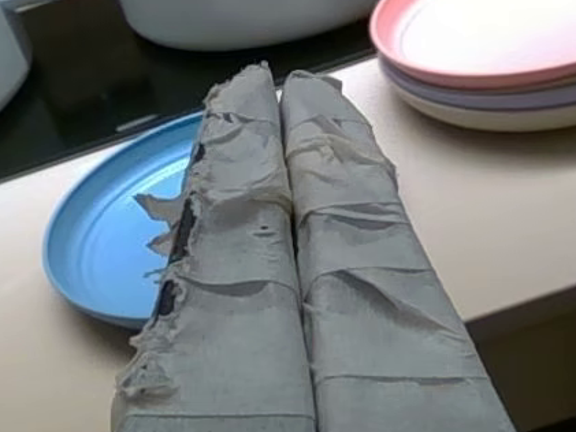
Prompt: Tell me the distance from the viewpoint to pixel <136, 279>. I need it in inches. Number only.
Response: 19.4

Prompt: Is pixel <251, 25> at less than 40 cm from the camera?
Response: no

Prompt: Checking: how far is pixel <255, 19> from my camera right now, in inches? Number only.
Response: 26.2

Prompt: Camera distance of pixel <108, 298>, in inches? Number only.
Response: 19.0

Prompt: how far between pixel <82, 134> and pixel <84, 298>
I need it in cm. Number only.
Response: 20.8

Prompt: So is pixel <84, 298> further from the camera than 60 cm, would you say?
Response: no

